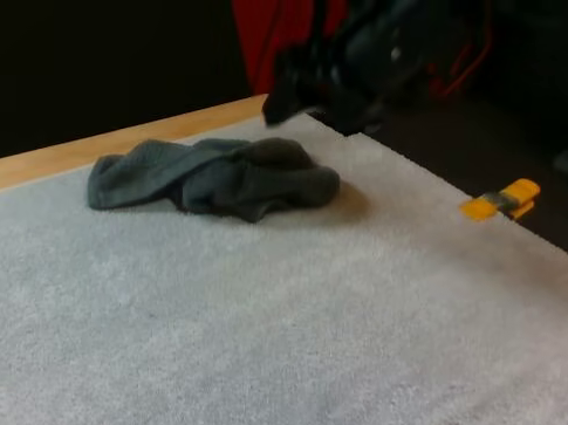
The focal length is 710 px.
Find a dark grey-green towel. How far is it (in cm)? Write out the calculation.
Location: (291, 184)
Edges: (88, 183), (338, 178)
Size in pixels = sqrt((338 - 88)^2 + (183 - 178)^2) = 250 px
True size: about 22.9 cm
Distance = focal length * true size / size in pixels = 710 * 22.9 / 250 = 65.0 cm
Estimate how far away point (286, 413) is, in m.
0.458
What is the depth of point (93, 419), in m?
0.436
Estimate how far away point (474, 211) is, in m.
0.681
